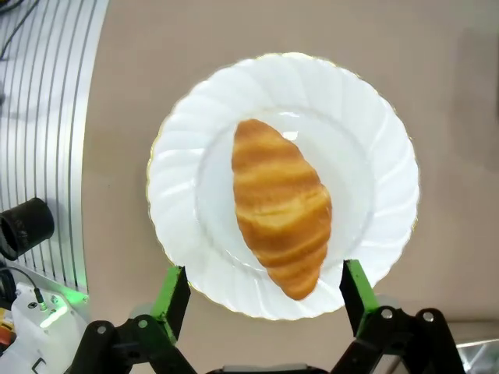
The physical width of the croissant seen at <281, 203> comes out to 6.8cm.
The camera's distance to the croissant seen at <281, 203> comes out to 18.1cm.
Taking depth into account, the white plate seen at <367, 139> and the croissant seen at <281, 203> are 8.7cm apart.
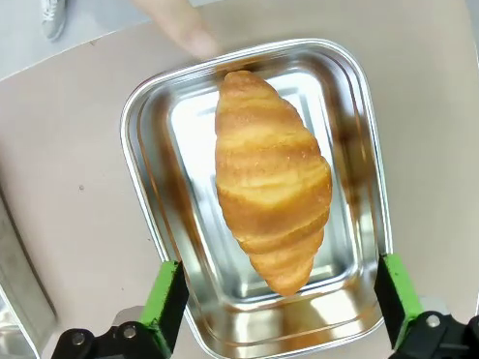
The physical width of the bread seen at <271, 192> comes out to 6.3cm.
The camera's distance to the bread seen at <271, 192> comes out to 18.1cm.
